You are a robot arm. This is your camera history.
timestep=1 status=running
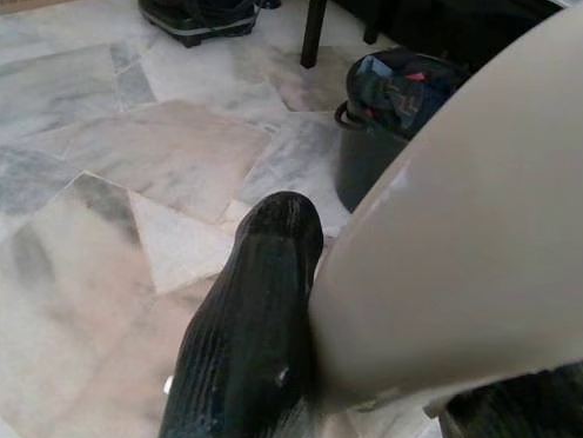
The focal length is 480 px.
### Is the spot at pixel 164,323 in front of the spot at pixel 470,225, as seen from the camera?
no

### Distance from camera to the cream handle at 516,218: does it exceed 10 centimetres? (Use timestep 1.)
no

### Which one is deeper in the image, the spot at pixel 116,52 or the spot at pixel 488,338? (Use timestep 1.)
the spot at pixel 116,52

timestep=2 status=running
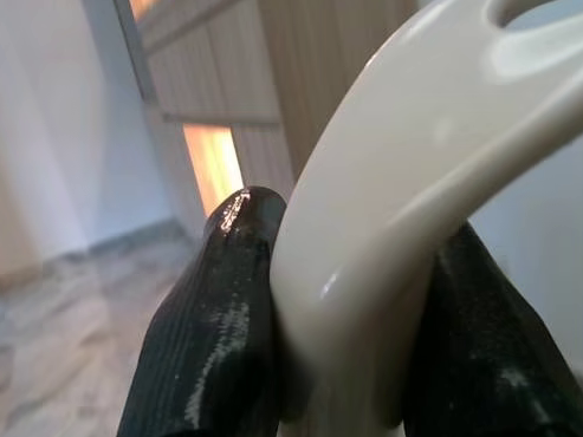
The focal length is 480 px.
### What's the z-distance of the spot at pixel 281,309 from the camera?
6.5 centimetres

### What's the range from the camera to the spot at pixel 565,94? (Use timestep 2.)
6.9 centimetres

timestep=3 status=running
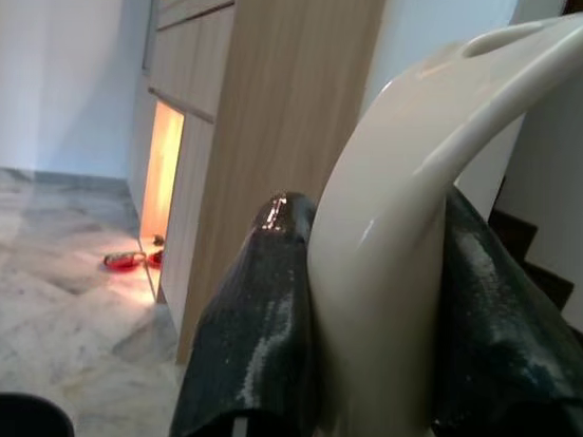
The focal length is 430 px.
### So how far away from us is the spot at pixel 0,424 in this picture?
90.5 centimetres

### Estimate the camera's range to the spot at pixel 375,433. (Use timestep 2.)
7.5 centimetres

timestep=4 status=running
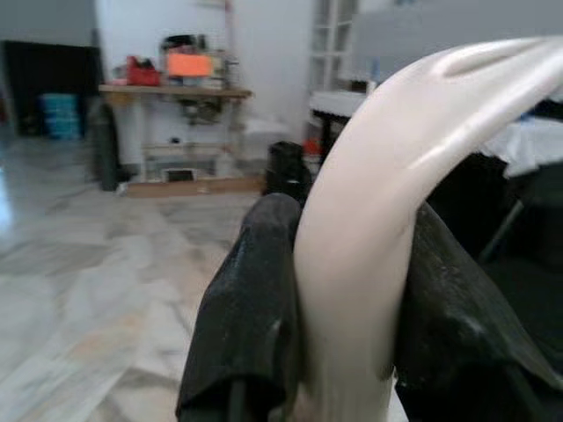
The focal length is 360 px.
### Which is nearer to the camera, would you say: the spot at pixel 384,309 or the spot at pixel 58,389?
the spot at pixel 384,309

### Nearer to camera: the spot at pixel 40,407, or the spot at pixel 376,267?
the spot at pixel 376,267

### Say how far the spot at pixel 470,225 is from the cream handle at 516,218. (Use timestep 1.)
0.6 centimetres

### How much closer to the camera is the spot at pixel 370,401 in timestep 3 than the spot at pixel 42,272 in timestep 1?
76.7 centimetres

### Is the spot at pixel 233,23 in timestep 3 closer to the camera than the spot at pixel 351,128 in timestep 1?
no

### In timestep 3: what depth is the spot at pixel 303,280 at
6.3 centimetres

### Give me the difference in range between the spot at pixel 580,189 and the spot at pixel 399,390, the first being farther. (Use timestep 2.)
90.5 centimetres

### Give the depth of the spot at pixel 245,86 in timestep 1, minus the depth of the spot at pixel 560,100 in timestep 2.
115.0 centimetres

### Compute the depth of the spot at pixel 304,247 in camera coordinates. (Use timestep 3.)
6.8 centimetres

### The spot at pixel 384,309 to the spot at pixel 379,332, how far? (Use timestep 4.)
0.5 centimetres

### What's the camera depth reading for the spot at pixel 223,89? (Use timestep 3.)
105.7 centimetres

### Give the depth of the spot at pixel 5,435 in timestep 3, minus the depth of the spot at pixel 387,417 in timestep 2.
83.7 centimetres

